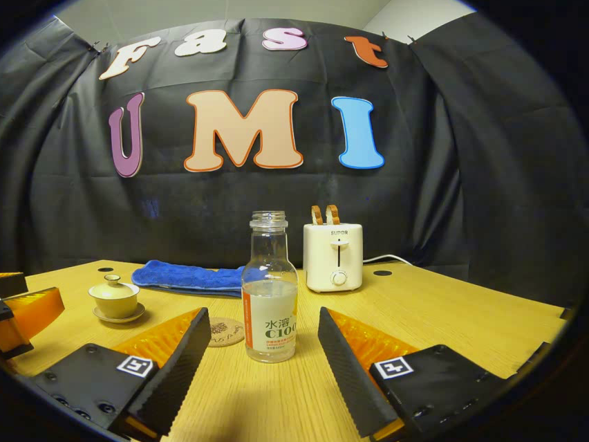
[request] i need the depth for the point at (151,88)
Tell me briefly.
[reply] Estimated at 22.3 inches.
[request] what is distance of the point at (318,56) to the camera
Tell me briefly.
[reply] Close to 25.5 inches.
[request] Which one is less deep in the scene, the point at (128,196) or the point at (432,255)? Tell me briefly.
[reply] The point at (128,196) is in front.
[request] Could you check if the point at (388,283) is closer to the camera than 42 inches? Yes or no?
[reply] Yes.
[request] What's the depth to the point at (174,99)? Tell me briefly.
[reply] Depth: 23.0 inches.
[request] How far does the point at (318,56) sit from the point at (432,255)? Tell me briefly.
[reply] Best guess: 38.9 inches.
[request] What's the camera's distance to the point at (113,212)? Tell me briefly.
[reply] 22.9 inches.
[request] Any idea how far the point at (113,212) is from the point at (128,196)? Tell me briefly.
[reply] Approximately 3.6 inches.
